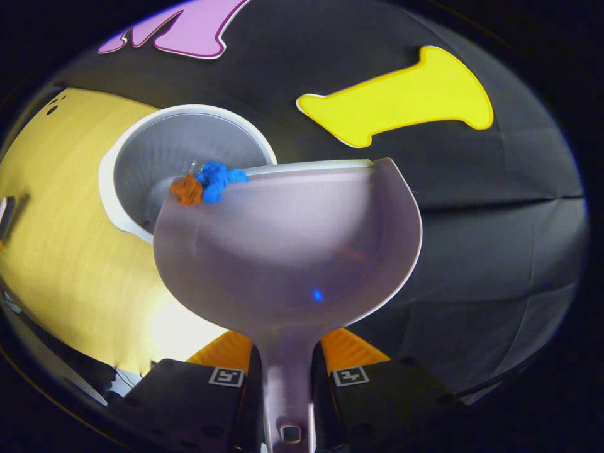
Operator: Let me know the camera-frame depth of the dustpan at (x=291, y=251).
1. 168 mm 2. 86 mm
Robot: 1.
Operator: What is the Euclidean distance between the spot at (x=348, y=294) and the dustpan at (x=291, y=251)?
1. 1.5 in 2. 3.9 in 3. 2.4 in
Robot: 3.
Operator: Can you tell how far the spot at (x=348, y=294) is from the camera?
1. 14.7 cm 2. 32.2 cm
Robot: 1.
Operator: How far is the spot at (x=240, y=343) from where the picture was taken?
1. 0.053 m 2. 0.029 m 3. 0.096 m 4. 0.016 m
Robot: 3.
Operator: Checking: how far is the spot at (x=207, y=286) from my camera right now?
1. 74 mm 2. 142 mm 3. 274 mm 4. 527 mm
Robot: 2.
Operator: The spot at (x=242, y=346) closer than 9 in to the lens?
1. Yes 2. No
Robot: 1.
